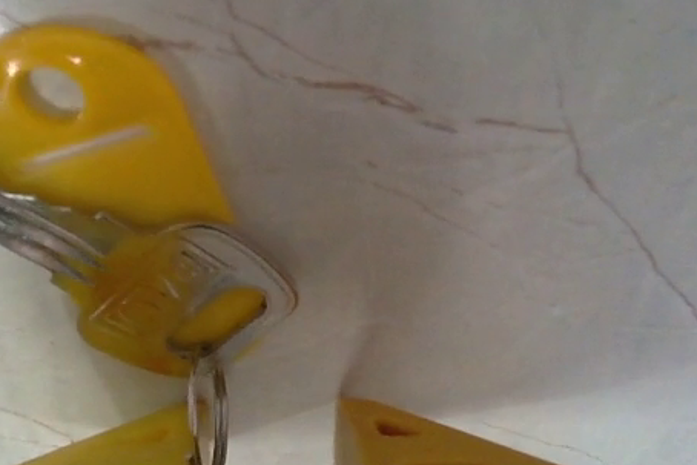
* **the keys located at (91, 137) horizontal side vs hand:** left
